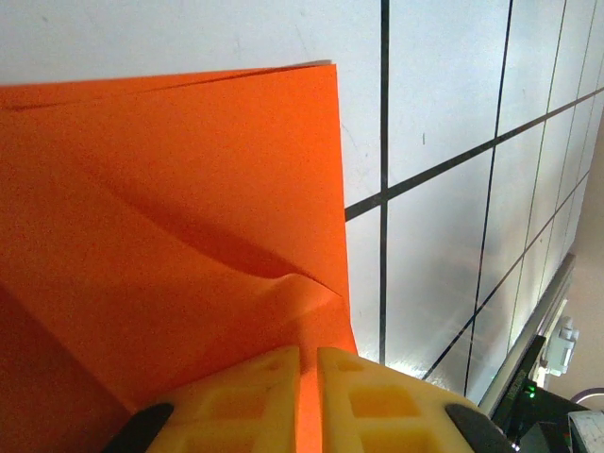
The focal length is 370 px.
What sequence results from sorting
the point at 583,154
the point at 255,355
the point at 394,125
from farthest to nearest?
the point at 583,154, the point at 394,125, the point at 255,355

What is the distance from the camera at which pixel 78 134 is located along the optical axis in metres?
0.051

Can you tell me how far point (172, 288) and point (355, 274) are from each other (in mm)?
60

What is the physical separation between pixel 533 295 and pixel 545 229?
2.87 inches

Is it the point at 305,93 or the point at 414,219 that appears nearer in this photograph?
the point at 305,93

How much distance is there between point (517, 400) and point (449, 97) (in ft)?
1.140

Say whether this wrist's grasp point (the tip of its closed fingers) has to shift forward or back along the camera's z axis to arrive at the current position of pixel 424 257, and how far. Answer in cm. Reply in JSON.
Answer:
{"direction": "forward", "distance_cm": 5.3}

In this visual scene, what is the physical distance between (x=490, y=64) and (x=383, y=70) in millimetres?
84

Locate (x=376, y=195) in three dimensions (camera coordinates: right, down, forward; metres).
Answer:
(0.022, -0.010, 0.111)

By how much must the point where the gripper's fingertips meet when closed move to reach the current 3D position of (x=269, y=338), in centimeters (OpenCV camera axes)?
(-0.8, -0.9, -0.8)

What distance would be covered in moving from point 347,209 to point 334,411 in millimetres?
54

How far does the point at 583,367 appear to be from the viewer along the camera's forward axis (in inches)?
24.54

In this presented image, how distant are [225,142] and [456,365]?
0.657ft

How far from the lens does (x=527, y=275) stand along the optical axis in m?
0.310

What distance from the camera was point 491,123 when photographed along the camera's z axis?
6.70 inches

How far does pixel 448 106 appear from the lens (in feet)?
0.441

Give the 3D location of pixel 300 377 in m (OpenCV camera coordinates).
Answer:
(0.000, 0.038, 0.095)

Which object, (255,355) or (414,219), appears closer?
(255,355)

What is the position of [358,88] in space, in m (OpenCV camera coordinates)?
(0.015, -0.035, 0.094)

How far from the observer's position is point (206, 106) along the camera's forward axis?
2.53 inches

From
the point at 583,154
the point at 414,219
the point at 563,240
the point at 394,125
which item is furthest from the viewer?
the point at 563,240

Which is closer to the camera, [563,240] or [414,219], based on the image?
[414,219]

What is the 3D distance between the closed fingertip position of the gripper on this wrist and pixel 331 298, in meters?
0.018

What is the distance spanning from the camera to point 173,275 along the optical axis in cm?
6.6

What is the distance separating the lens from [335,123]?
0.089m

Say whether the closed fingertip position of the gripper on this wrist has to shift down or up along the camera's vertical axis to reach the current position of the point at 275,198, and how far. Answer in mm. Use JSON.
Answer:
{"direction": "up", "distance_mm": 41}

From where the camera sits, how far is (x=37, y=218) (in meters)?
0.050
